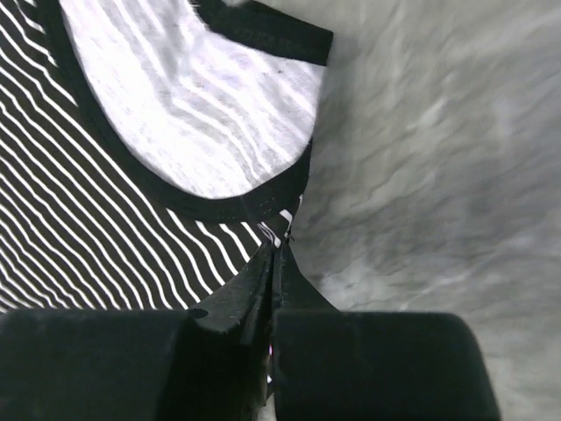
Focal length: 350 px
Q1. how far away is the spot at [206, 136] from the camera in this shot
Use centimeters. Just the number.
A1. 16.7

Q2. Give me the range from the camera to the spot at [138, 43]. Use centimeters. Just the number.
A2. 16.6

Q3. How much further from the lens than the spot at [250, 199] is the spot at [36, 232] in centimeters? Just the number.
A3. 5.2

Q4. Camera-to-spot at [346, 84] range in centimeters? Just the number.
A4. 14.9

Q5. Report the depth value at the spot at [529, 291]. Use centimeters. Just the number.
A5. 14.9

